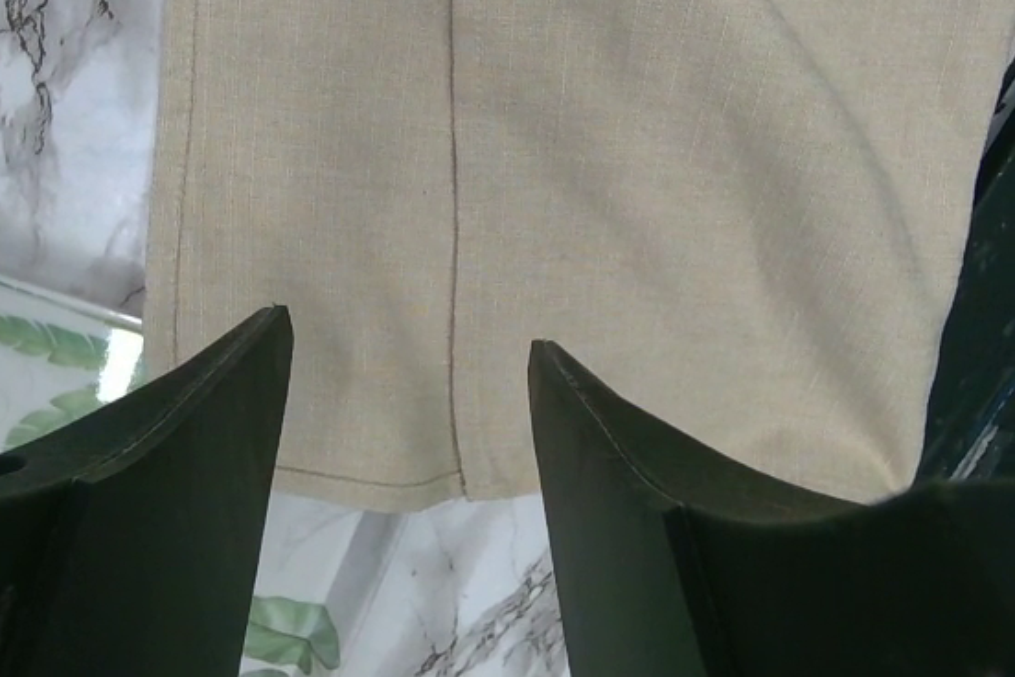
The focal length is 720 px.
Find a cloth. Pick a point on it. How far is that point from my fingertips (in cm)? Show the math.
Where the fingertips would meet: at (402, 357), depth ≈ 14.9 cm
Cloth: at (631, 91), depth ≈ 23.4 cm
Ahead = object depth - fingertip depth = 23.4 - 14.9 = 8.5 cm
Right of the fingertips ≈ 7.1 cm
Down from the fingertips ≈ -7.6 cm
Total distance = √(ahead² + right² + down²) = √(8.5² + 7.1² + (-7.6)²) = 13.4 cm
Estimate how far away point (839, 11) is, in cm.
23.9
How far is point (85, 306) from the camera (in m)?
0.22
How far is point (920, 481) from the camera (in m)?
0.30
